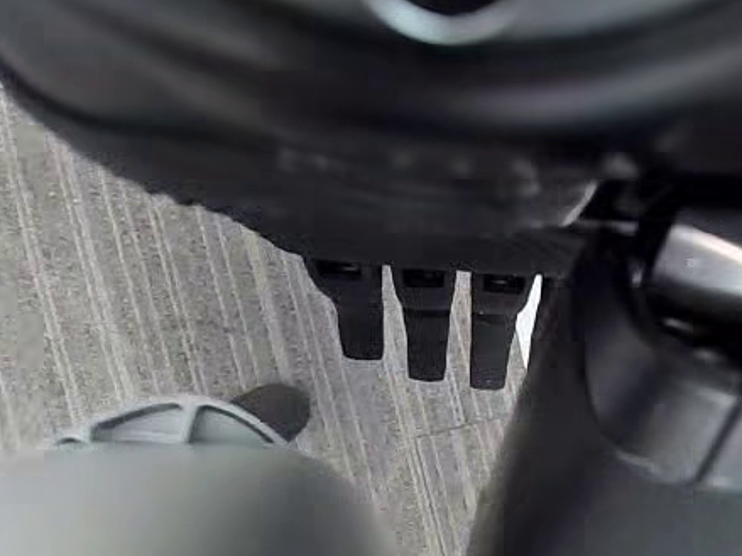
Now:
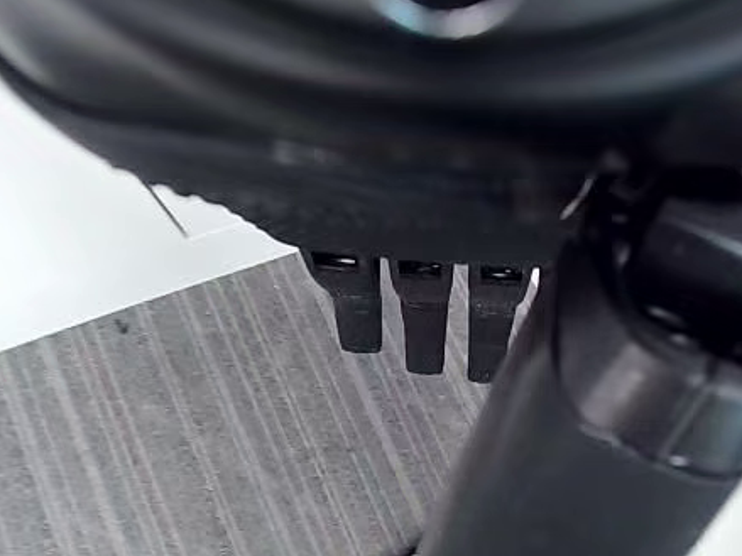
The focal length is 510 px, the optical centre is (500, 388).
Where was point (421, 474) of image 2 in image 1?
[308, 375]
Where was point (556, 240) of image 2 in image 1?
on the gripper
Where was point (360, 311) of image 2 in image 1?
on the gripper
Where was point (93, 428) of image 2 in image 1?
out of view
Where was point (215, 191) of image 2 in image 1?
on the gripper
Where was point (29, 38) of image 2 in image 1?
on the gripper
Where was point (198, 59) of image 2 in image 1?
on the gripper
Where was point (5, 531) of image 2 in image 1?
out of view
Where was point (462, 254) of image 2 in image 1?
on the gripper
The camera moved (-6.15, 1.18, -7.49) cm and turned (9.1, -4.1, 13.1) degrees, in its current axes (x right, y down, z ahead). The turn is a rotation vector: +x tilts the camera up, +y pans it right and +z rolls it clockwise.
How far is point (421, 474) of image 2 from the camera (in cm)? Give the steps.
Same point in image 1: (308, 375)
Lens distortion: small
With the camera's turn undone = (308, 375) rotated by (-9.1, 4.1, -13.1) degrees = (357, 495)
Disparity in x = 357 - 421 = -64 px
Pixels from centre = 357 - 500 = -143 px
Depth = (focal length × move right - pixels from centre × move ahead) / disparity = (510 × (-6.15) - (-143) × (-7.49)) / (-64) = (-3136.5 - 1071.07) / (-64) = -4207.57 / (-64) = 65.7 cm
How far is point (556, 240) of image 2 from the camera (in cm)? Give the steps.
Same point in image 1: it moves with the camera, so can't triangulate
Depth ≈ 6.6 cm
